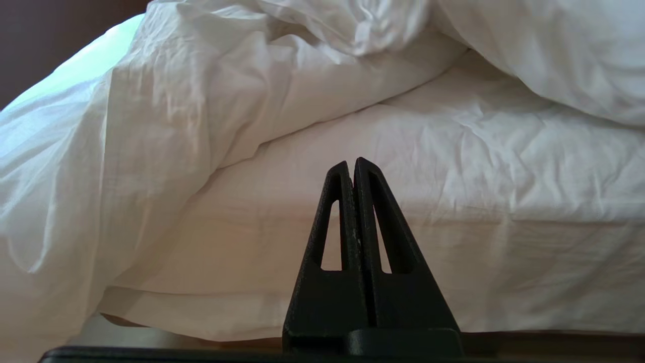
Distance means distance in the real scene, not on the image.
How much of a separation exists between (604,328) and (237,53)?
636 millimetres

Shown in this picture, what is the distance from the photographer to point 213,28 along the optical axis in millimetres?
376

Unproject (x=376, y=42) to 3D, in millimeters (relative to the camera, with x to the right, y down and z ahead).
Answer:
(77, -199, 460)

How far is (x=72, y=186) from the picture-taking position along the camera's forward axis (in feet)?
0.98

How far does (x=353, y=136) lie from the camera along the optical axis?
439 millimetres

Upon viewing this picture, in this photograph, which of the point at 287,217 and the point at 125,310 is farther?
the point at 125,310

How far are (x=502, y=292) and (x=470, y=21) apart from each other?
0.37 metres

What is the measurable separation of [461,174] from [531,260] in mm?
151

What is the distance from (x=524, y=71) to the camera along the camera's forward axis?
17.64 inches

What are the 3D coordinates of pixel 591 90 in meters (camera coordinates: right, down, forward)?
(0.340, -0.120, 0.413)

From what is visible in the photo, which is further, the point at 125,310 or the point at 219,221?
the point at 125,310

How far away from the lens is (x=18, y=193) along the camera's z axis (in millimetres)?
304

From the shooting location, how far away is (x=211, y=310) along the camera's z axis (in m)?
0.52

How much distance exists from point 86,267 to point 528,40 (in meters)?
0.59

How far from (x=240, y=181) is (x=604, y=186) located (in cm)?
44.0

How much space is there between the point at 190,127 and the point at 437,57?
15.15 inches

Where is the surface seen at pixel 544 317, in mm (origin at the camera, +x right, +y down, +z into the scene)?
(329, 194, 483)

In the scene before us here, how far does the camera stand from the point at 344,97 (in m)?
0.46

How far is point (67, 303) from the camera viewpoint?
34.7 cm

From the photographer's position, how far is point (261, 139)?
41.5 cm

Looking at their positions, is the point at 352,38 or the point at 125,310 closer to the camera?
the point at 352,38
